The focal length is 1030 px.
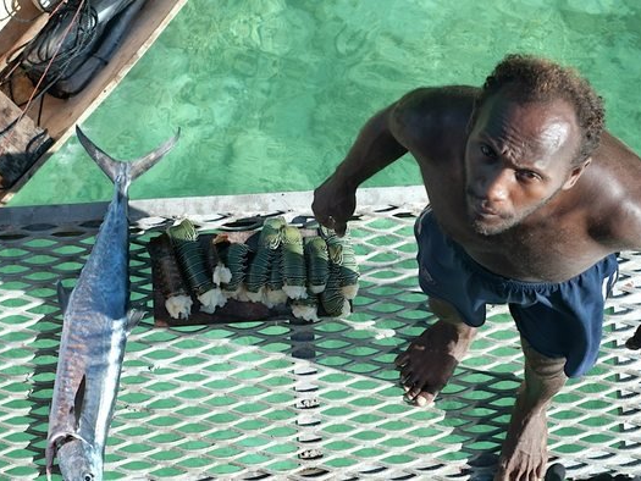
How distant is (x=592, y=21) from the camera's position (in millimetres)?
5430

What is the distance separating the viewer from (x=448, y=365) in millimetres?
3414

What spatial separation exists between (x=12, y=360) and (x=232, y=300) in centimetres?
78

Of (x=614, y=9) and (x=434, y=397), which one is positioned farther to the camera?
(x=614, y=9)

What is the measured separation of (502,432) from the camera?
11.7 feet

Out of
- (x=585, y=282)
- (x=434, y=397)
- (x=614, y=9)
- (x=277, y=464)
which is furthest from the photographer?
(x=614, y=9)

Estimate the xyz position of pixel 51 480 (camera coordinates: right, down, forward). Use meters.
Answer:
(-0.96, 0.85, 3.66)

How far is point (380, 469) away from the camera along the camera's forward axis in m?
3.55

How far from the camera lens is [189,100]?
17.3 ft

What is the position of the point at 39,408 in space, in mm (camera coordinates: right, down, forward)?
(-954, 570, 3490)

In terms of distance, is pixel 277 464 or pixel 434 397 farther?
pixel 277 464

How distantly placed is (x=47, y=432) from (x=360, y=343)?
1.10m

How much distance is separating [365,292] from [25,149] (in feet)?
5.39

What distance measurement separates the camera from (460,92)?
2.52m

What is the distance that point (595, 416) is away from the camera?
3.50 m

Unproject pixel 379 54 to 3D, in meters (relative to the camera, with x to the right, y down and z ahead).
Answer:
(0.31, -0.97, 5.37)

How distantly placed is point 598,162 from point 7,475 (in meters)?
2.28

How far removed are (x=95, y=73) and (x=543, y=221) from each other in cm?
282

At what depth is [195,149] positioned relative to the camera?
5199 millimetres

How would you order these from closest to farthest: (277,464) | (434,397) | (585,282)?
(585,282) → (434,397) → (277,464)

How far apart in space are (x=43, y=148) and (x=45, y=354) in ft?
3.69

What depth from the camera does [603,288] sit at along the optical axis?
2.80 meters
